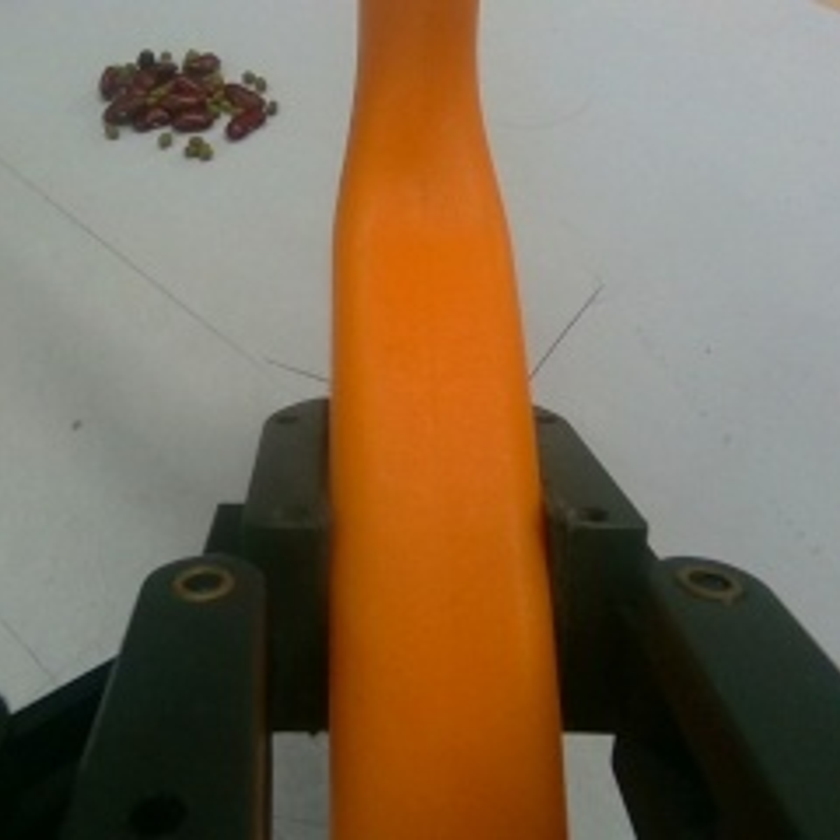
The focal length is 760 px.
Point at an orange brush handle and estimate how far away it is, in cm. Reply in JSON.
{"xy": [449, 768], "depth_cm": 7.0}
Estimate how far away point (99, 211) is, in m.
0.249
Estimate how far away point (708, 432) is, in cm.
21.0
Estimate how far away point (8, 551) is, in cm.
18.7
